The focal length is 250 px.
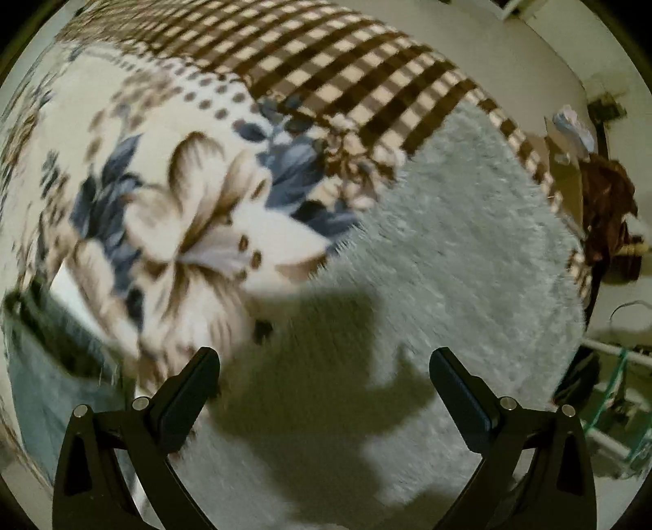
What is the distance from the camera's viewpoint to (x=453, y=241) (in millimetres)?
185

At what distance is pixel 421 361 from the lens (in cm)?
18.4

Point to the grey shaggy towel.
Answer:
(469, 253)

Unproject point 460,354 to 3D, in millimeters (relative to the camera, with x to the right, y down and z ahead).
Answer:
(118, 67, 188)

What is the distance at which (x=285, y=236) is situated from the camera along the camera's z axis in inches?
6.95

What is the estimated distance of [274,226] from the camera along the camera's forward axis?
6.91 inches

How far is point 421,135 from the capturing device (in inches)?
7.11

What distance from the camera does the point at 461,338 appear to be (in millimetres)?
187

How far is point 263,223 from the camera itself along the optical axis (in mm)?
174

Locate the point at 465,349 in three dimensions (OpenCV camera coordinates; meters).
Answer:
(0.124, 0.063, 0.188)

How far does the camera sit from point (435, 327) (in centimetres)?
18.5
